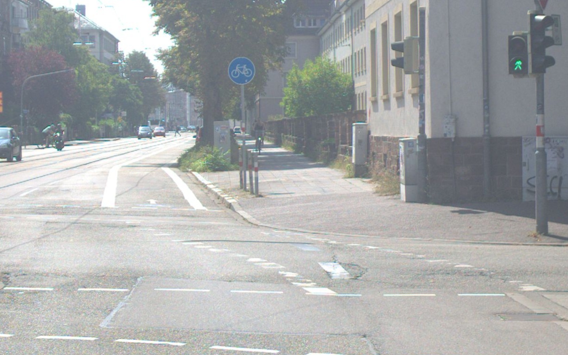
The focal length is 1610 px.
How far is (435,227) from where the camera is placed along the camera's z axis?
23916mm

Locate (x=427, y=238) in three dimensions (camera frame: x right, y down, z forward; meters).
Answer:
(2.00, 0.85, 22.53)

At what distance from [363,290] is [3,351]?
525cm

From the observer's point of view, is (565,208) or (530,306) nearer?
(530,306)

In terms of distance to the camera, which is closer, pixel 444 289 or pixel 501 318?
pixel 501 318

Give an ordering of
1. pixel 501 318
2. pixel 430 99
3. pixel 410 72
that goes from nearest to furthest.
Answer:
1. pixel 501 318
2. pixel 430 99
3. pixel 410 72

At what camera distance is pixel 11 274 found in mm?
15797

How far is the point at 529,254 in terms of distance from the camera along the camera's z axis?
741 inches

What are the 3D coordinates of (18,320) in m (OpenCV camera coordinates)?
(-2.11, 1.12, 12.72)

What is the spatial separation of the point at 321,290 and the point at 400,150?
1920cm

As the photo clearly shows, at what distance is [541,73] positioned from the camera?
22.0 meters

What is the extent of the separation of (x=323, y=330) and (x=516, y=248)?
317 inches

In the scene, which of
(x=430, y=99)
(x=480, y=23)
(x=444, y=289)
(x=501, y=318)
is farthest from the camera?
(x=430, y=99)

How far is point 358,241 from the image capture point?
21534 millimetres

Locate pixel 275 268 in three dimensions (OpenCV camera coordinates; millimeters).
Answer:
(-94, 958, 16936)

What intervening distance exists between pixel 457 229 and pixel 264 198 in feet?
27.7

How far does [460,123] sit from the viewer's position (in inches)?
1056

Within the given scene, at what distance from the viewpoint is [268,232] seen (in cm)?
2310

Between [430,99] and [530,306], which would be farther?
[430,99]

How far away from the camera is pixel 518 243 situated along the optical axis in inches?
842

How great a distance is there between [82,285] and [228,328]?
3.11 m

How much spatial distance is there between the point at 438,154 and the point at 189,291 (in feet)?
42.4

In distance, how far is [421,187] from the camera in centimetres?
2757
